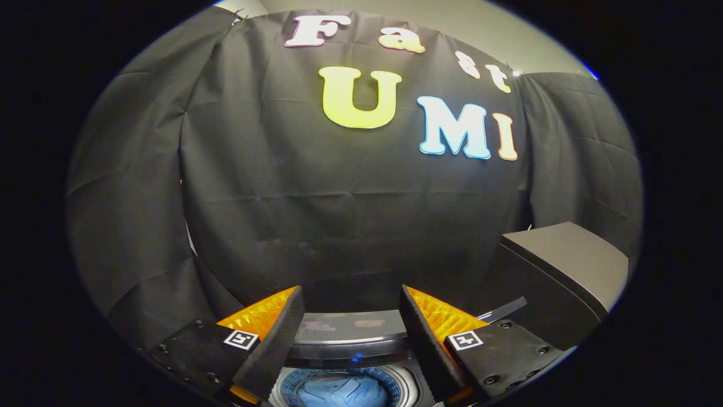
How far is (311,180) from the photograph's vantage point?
652 millimetres

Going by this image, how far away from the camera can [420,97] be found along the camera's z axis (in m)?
0.689

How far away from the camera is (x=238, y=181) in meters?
0.531

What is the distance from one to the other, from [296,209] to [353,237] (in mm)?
240

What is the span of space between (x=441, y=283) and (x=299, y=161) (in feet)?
2.998

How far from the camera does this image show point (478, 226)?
33.29 inches

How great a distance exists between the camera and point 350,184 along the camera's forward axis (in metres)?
0.694

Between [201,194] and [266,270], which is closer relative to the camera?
[201,194]

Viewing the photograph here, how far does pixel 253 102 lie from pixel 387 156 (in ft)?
1.723

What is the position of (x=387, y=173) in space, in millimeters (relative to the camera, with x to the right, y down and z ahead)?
(95, -127, 717)

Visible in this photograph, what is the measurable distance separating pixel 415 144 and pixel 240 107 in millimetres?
648

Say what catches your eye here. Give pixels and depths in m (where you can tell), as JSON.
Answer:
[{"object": "black cloth wall", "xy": [339, 218], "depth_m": 0.705}, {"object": "small top-loading washing machine", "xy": [352, 352]}]

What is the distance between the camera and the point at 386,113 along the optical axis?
2.240ft

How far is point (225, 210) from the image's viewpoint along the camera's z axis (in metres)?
0.519

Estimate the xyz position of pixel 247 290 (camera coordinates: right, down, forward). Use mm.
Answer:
(-444, 382, 606)

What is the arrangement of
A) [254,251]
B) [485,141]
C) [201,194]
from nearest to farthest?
1. [201,194]
2. [254,251]
3. [485,141]

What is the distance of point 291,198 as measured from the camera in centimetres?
63.6

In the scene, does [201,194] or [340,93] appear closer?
[201,194]
